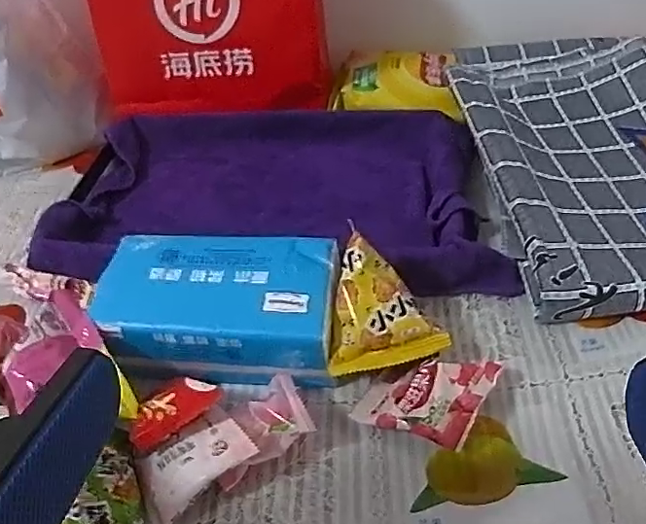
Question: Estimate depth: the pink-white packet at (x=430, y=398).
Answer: 0.328 metres

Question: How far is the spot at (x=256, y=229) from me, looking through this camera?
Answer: 0.488 metres

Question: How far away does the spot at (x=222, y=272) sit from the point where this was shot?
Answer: 0.369 metres

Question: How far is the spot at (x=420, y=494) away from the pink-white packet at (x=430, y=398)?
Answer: 0.055 metres

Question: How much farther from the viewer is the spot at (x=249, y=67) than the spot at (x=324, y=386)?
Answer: 0.175 metres

